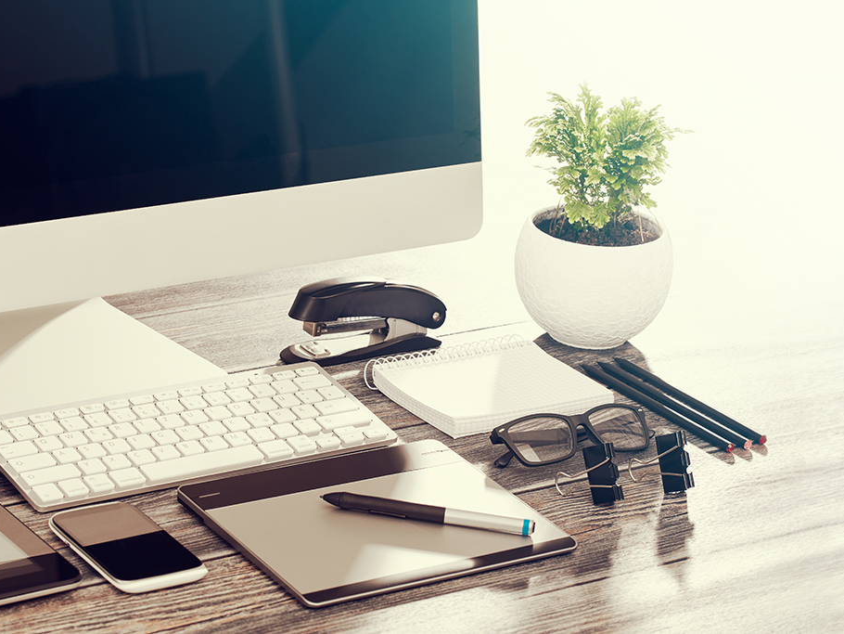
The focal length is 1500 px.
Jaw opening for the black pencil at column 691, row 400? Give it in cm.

0.6

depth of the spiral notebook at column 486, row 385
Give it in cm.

102.3

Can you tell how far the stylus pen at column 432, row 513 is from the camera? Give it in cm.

84.6

